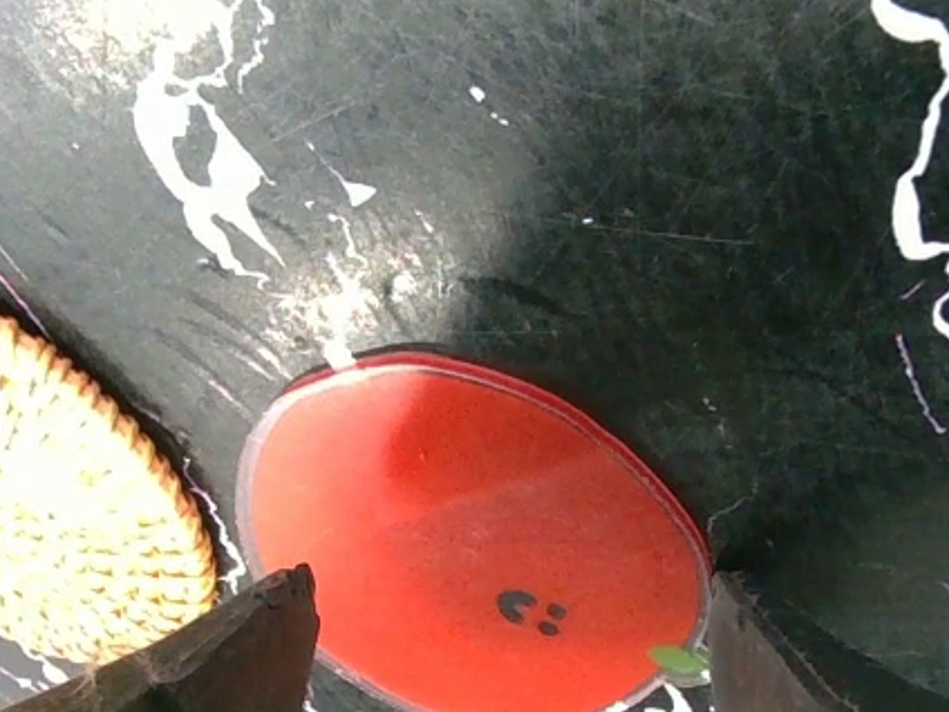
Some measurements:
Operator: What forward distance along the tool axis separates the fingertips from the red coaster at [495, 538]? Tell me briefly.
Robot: Roughly 11 mm ahead of the tips.
